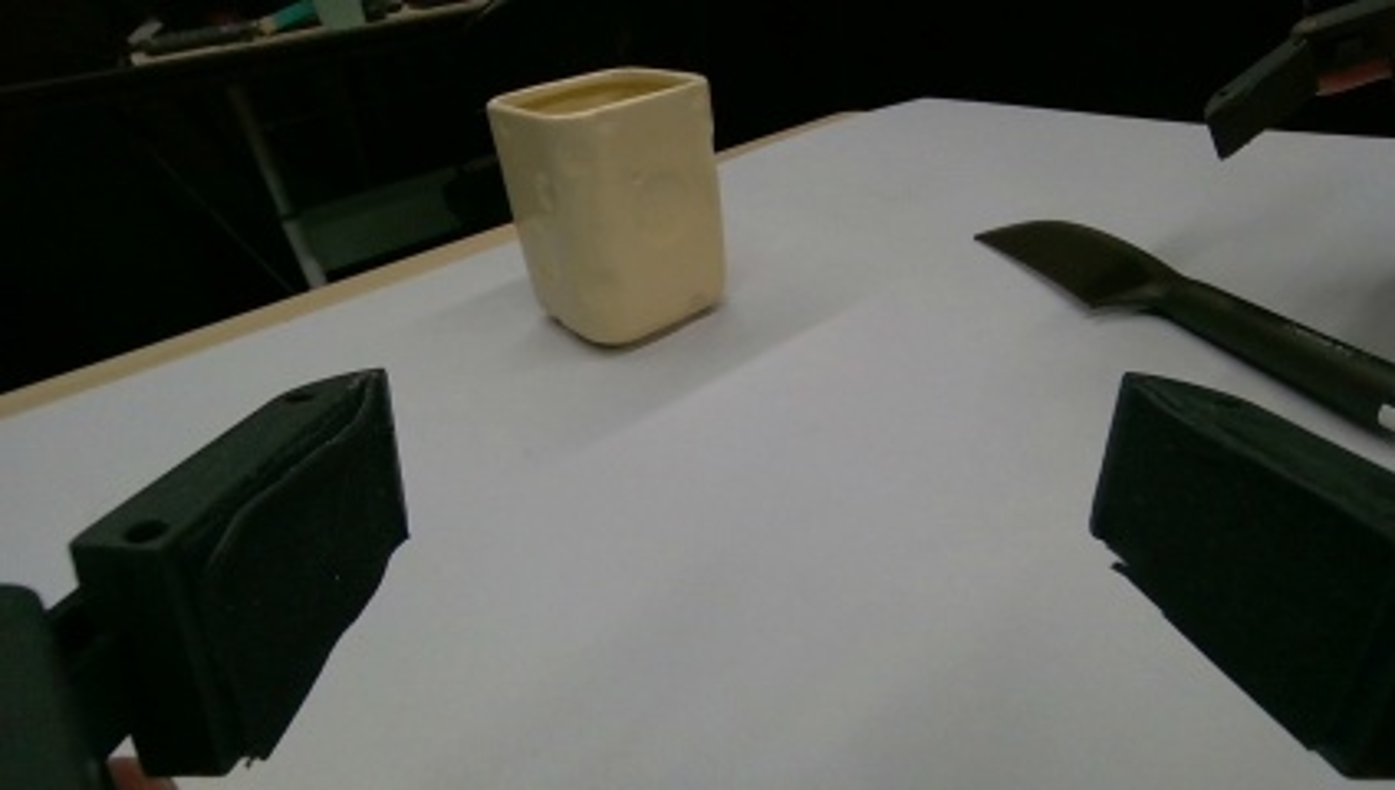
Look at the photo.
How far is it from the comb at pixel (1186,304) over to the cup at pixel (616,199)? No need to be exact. 245 millimeters.
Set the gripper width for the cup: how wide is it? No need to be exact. 99 millimeters.
